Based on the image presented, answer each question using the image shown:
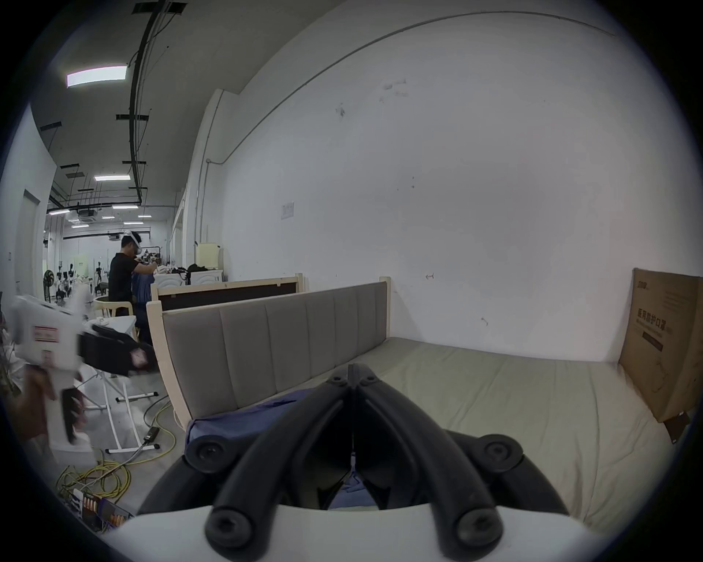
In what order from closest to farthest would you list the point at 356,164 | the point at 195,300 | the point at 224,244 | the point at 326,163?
the point at 195,300, the point at 356,164, the point at 326,163, the point at 224,244

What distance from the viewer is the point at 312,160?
5.462 feet

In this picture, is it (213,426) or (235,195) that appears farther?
(235,195)

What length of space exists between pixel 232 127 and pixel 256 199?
2.562m

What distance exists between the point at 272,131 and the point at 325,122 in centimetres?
108.1

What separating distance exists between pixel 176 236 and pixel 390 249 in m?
5.759

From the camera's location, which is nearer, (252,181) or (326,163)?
(326,163)

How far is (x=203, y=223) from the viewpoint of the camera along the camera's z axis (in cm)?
336.1

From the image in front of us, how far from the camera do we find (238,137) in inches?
110.81

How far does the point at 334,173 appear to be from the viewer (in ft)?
4.980

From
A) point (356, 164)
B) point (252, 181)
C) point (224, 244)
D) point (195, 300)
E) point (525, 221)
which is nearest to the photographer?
point (525, 221)

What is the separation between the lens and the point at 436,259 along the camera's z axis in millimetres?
1094

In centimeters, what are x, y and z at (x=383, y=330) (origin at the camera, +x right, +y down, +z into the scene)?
(19.3, 29.6, 122.0)

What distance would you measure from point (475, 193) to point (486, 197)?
6.4 cm

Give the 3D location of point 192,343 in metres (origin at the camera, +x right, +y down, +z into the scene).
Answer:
(-0.435, 0.169, 0.445)

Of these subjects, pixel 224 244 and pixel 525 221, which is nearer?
pixel 525 221

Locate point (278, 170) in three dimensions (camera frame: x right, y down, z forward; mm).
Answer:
(-802, -1233, 2009)

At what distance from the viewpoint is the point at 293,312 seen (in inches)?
28.24

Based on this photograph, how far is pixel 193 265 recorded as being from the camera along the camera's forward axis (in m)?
2.911

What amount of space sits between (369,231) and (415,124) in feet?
2.640

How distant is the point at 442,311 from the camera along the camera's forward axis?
1090mm

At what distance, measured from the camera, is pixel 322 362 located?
2.734 feet

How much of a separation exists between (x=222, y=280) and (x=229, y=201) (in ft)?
4.650
